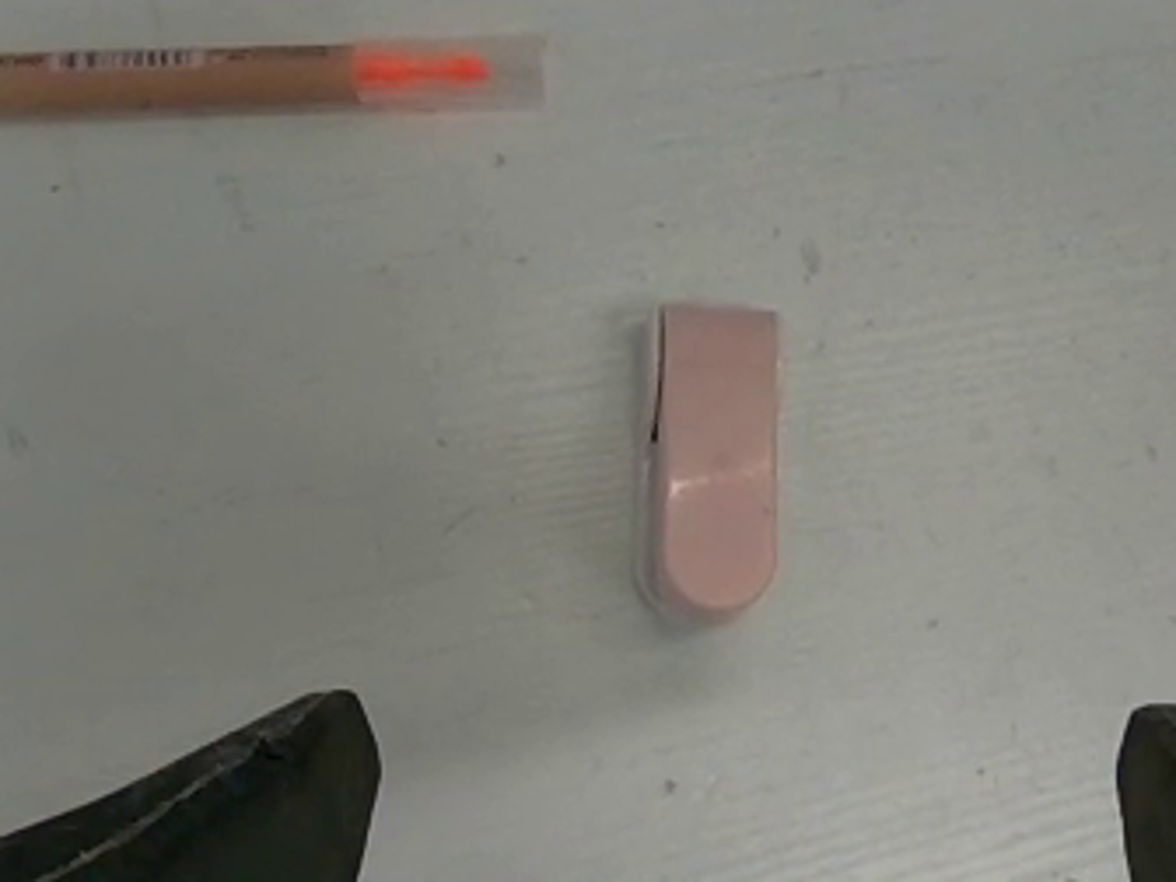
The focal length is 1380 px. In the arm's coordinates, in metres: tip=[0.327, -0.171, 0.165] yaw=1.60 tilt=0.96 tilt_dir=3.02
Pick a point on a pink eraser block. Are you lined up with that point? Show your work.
Pink eraser block: pixel (712, 474)
Spot straight below the gripper: (627, 698)
Gap right in the picture ≈ 0.012 m
Gap up in the picture ≈ 0.044 m
Picture right, in the arm's axes = (cos(yaw), sin(yaw)) = (cos(1.60), sin(1.60)) = (-0.029, 1.000)
Picture up, in the arm's axes = (-sin(yaw), cos(yaw)) = (-1.000, -0.029)
Move = gap right * picture right + gap up * picture up = 0.012 * (-0.029, 1.000) + 0.044 * (-1.000, -0.029) = (-0.044, 0.011) m
Target = tip + move = (0.327, -0.171) + (-0.044, 0.011) = (0.283, -0.160) m
Distance to move = sqrt((-0.044)^2 + 0.011^2) = 0.045 m
Lined up (within 0.02 m)? 0.045 >= 0.02, so no
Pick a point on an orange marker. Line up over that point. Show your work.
Orange marker: pixel (432, 75)
Spot straight below the gripper: (627, 698)
Gap right in the picture ≈ -0.042 m
Gap up in the picture ≈ 0.129 m
Picture right, in the arm's axes = (cos(yaw), sin(yaw)) = (cos(1.60), sin(1.60)) = (-0.029, 1.000)
Picture up, in the arm's axes = (-sin(yaw), cos(yaw)) = (-1.000, -0.029)
Move = gap right * picture right + gap up * picture up = -0.042 * (-0.029, 1.000) + 0.129 * (-1.000, -0.029) = (-0.128, -0.046) m
Target = tip + move = (0.327, -0.171) + (-0.128, -0.046) = (0.199, -0.217) m
Distance to move = sqrt((-0.128)^2 + (-0.046)^2) = 0.136 m
Already lined up (within 0.02 m)? 0.136 >= 0.02, so no
